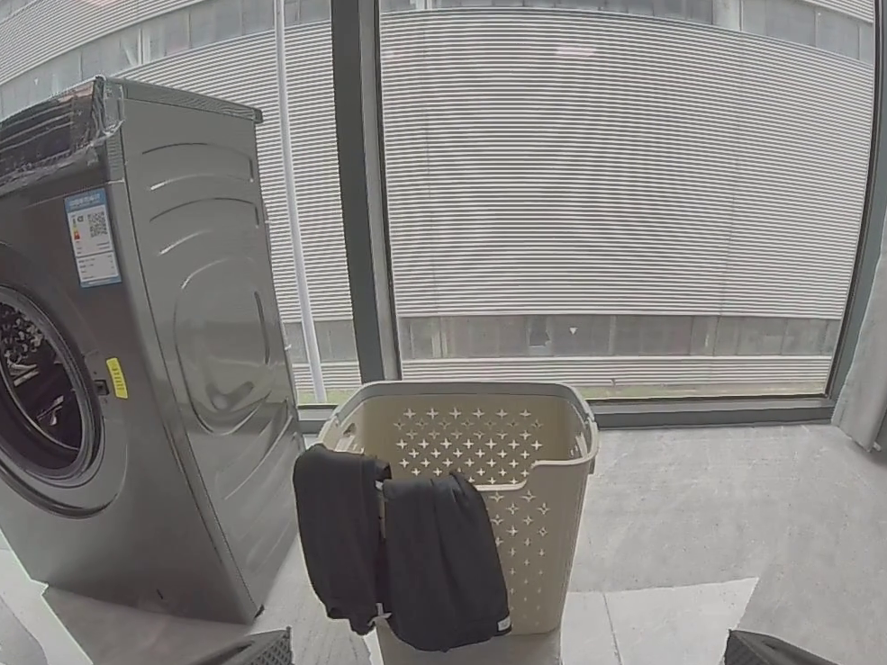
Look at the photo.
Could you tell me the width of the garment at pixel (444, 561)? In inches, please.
5.6 in.
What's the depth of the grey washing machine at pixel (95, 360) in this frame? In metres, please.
0.491 m.
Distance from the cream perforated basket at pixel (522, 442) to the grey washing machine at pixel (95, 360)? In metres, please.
0.667 m.
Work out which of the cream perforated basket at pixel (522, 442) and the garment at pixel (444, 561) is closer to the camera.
The garment.
